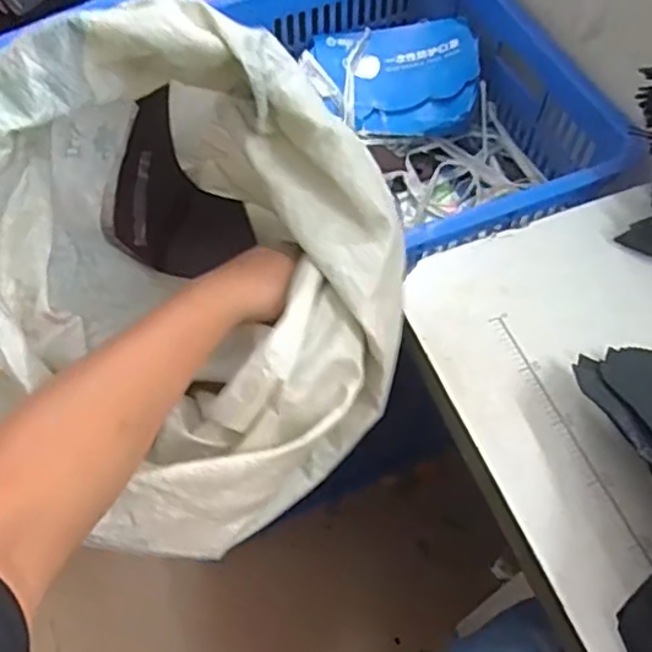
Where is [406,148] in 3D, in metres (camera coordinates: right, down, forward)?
(0.099, -0.218, 0.845)

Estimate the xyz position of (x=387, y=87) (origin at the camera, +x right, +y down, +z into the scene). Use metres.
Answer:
(0.075, -0.289, 0.831)

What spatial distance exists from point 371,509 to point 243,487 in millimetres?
720

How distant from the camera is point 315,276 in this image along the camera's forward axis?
0.51 meters

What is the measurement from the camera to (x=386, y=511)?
1.17 m

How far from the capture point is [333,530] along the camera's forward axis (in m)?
1.15

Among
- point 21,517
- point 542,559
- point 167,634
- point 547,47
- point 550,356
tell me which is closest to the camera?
point 21,517

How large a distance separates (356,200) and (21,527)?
305 mm

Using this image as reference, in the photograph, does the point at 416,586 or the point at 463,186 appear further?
the point at 416,586

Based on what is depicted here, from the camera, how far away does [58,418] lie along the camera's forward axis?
0.38 metres

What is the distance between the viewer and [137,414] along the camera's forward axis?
0.41 metres

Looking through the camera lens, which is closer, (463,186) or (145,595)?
(463,186)

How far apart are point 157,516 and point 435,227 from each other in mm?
361

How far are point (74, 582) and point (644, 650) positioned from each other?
858mm

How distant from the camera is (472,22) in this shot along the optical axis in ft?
2.69

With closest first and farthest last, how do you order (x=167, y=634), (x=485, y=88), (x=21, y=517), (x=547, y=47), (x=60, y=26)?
(x=21, y=517) → (x=60, y=26) → (x=547, y=47) → (x=485, y=88) → (x=167, y=634)

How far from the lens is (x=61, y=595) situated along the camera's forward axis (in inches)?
40.26

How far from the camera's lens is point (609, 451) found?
0.51 m

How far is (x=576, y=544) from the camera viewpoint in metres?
0.48

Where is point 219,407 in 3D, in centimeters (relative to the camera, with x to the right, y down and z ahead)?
(-7.5, 5.8, 48.5)

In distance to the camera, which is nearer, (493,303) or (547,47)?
(493,303)

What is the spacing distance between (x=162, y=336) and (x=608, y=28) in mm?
539

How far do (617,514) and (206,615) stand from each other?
77.6cm
